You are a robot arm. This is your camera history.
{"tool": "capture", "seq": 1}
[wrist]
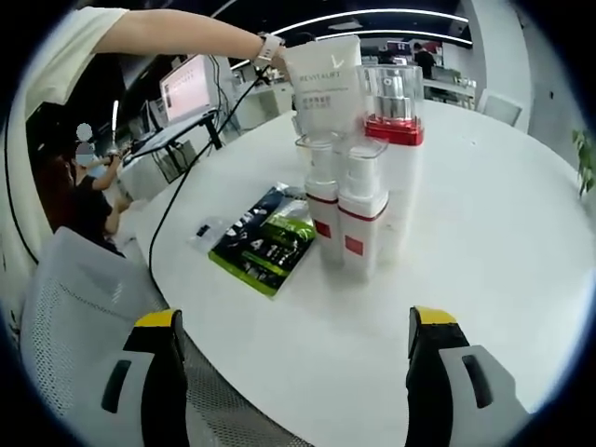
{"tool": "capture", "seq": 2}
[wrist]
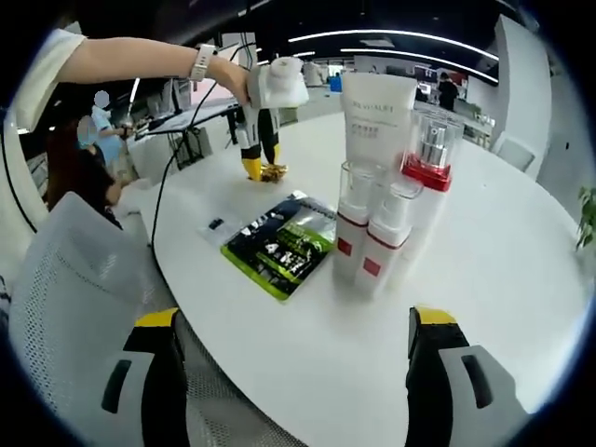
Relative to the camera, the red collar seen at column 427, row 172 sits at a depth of 0.107 m.
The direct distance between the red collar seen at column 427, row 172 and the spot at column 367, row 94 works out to 0.071 m.
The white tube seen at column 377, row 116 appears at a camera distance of 0.119 m.
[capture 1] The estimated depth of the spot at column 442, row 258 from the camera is 0.158 m.
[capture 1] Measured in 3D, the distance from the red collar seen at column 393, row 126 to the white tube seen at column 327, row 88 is 0.051 m.
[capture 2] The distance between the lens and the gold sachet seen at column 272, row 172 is 0.352 m.
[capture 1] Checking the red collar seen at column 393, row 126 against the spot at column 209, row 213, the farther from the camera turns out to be the spot at column 209, row 213.
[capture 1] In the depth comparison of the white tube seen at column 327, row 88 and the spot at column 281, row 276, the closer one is the white tube seen at column 327, row 88.
